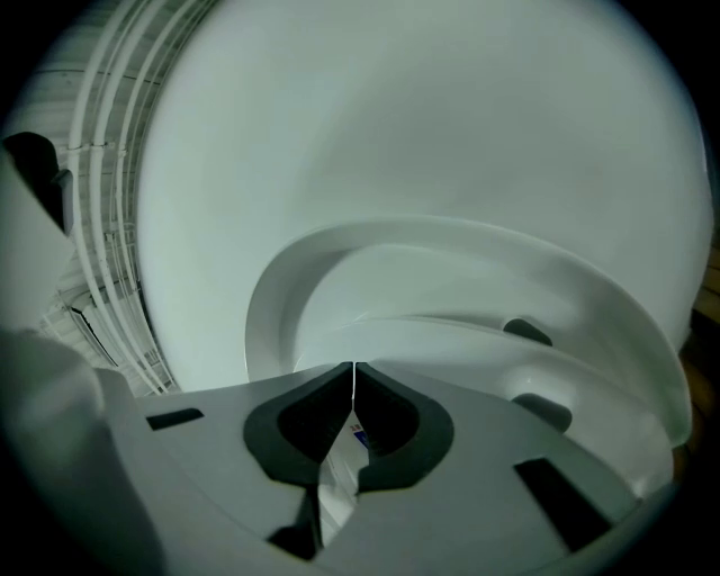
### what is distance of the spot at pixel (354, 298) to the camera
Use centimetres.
It's 15.6 cm away.

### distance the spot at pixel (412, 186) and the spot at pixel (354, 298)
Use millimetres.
About 109 mm.

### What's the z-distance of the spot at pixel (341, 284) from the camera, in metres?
Depth: 0.161 m.

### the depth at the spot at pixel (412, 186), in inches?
4.9 in, roughly.

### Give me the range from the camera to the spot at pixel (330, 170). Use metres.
Close to 0.154 m.

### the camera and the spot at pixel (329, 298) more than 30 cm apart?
No

